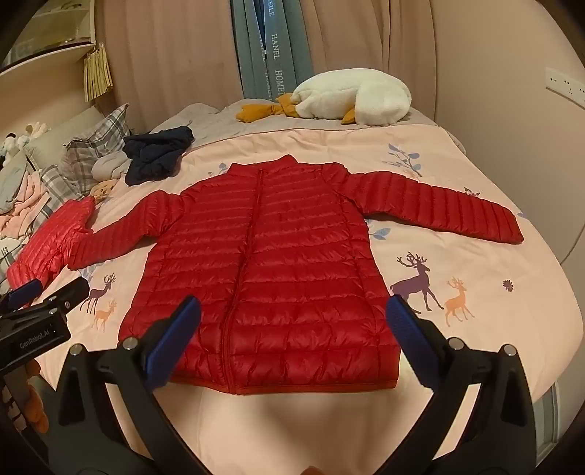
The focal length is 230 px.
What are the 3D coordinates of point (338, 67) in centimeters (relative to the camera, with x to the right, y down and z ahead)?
(27.7, -102.1, 109.2)

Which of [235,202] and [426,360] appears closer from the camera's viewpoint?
[426,360]

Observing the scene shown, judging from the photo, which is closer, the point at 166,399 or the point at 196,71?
the point at 166,399

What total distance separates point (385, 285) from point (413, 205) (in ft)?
0.656

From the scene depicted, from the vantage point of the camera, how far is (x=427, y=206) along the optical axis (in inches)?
15.55

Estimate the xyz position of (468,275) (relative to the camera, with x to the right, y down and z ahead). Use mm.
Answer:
(287, 70, 281)

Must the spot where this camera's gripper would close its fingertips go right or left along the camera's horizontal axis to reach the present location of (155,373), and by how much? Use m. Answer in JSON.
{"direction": "left", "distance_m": 0.051}

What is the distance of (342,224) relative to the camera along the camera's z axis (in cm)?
37.7

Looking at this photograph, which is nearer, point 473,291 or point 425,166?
point 473,291

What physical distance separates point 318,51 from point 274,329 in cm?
144.2

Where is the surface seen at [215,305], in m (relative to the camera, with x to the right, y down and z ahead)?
(-0.100, 0.094, 0.269)

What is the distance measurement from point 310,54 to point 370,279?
1356 mm

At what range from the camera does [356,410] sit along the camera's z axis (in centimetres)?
17.9

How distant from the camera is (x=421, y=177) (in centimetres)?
51.1

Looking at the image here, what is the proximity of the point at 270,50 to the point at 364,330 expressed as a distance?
1487 mm

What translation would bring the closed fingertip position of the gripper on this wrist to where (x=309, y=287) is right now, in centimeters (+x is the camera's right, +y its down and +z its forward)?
(2.1, 3.5, 16.2)

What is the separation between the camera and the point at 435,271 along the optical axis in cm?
30.2

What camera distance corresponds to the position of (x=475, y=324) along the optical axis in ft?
0.721

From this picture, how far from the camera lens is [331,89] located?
719 mm

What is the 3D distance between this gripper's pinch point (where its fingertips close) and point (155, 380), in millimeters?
90

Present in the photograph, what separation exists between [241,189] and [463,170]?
64.3 cm

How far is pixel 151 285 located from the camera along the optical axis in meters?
0.330

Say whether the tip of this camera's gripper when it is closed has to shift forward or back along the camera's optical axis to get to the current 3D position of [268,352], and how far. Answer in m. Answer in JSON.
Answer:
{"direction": "forward", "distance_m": 0.090}

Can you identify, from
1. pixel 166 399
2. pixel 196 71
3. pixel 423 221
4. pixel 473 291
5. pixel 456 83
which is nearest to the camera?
pixel 166 399

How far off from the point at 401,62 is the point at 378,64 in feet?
0.541

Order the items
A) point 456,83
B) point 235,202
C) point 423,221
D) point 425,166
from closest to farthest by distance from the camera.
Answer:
point 423,221 < point 235,202 < point 425,166 < point 456,83

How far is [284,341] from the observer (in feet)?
0.745
